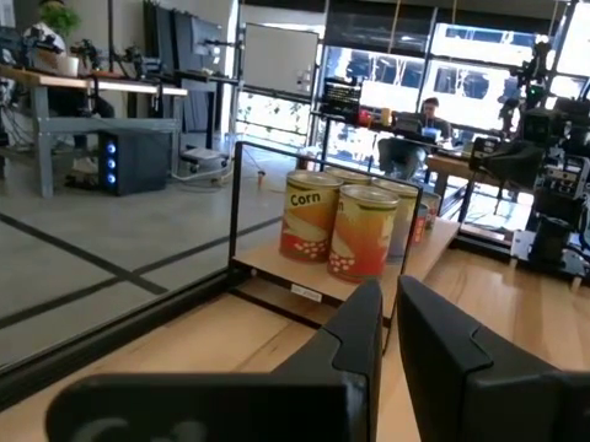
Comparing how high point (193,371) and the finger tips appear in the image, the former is lower.
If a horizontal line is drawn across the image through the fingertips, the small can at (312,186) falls above it.
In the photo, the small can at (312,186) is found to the left of the gripper.
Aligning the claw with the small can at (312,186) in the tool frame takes 0.054 metres left and 0.057 metres down.
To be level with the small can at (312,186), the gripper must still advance 0.339 metres.
